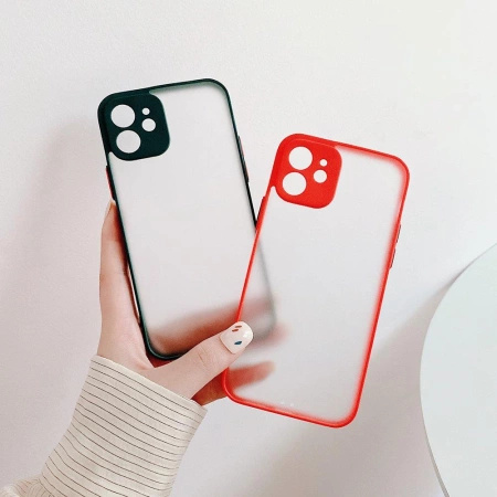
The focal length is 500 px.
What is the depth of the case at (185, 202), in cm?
28.8
